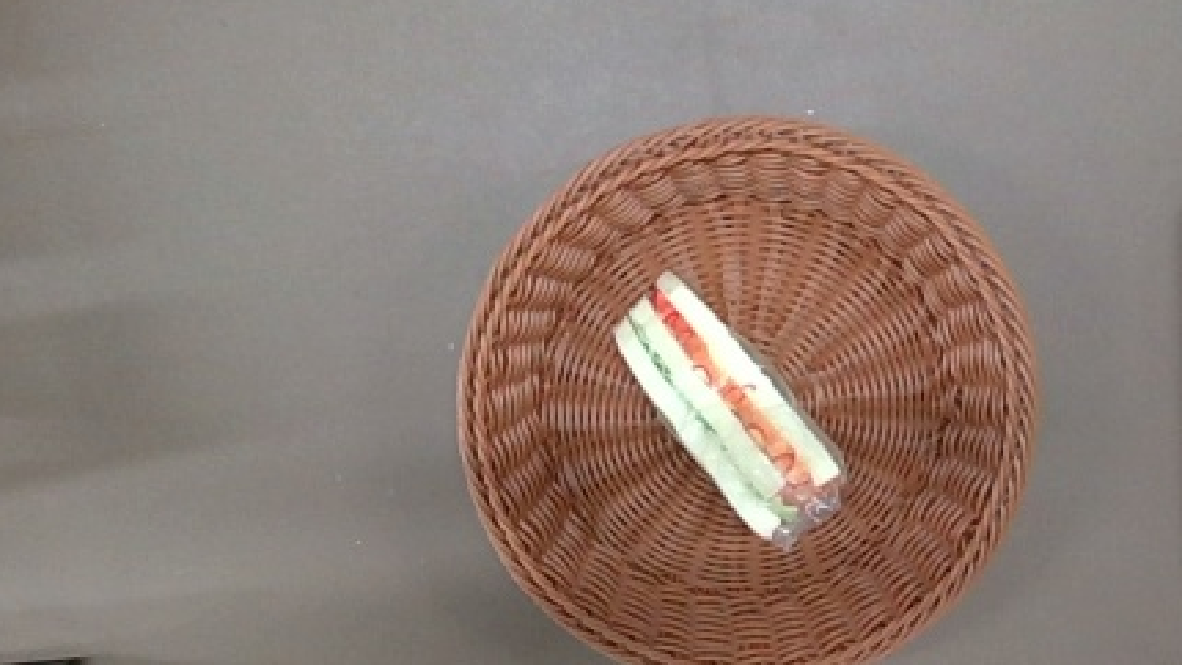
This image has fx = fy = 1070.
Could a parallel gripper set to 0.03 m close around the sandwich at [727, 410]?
No
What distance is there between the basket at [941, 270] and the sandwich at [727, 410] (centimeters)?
About 14.0 cm
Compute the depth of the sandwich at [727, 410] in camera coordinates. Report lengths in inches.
About 19.4 in
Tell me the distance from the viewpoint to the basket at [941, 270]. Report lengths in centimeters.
About 54.2 cm
